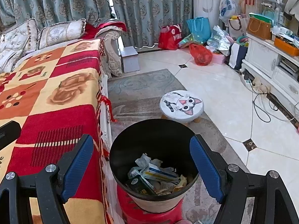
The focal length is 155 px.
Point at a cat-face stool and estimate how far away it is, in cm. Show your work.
Location: (182, 105)
Edges: (160, 98), (202, 113)
Apparent span = √((202 − 160)² + (113 − 98)²) = 45 px
True span ≈ 26.3 cm
Depth = focal length × true span ÷ apparent span = 155 × 26.3 ÷ 45 = 90.6 cm
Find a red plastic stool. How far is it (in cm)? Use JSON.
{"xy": [145, 216], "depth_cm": 37.3}
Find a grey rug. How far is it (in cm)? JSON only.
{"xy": [140, 84], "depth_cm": 138.9}
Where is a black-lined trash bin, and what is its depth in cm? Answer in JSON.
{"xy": [153, 144], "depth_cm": 41.3}
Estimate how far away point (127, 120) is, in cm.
103.6
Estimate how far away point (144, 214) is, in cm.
37.8
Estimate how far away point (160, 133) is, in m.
0.39
